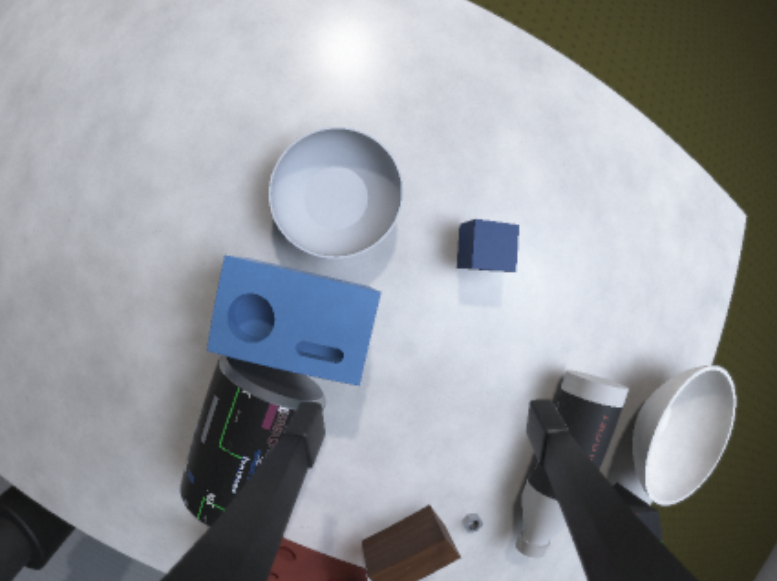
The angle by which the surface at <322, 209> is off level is 0 degrees.
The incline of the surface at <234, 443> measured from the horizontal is 11 degrees.
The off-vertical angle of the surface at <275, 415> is 75 degrees.
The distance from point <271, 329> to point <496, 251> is 15.4 cm.
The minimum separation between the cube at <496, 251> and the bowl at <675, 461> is 17.8 cm.
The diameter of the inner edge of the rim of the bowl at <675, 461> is 13.5 cm.
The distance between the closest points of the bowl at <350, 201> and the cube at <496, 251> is 4.9 cm.
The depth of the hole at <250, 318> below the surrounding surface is 1.8 cm.
